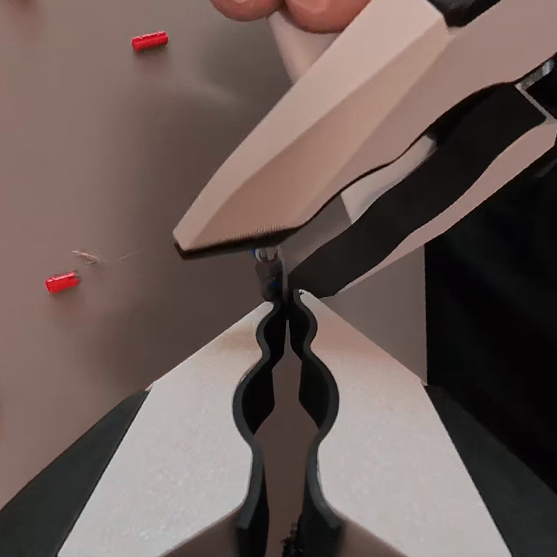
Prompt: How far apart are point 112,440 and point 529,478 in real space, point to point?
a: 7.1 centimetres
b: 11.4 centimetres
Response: a

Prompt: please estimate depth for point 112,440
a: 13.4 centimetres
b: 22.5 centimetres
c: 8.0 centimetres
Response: c

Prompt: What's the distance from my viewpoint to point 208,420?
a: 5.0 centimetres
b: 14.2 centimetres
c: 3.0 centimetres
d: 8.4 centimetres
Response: d

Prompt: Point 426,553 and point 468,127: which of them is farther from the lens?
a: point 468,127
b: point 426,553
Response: a

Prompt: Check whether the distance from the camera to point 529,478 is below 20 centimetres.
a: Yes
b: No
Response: a

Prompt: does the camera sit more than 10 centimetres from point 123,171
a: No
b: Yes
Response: b

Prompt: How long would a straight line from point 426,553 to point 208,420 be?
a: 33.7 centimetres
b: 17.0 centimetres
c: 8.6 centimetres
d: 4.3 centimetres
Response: d

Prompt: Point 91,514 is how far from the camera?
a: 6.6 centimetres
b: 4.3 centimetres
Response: a

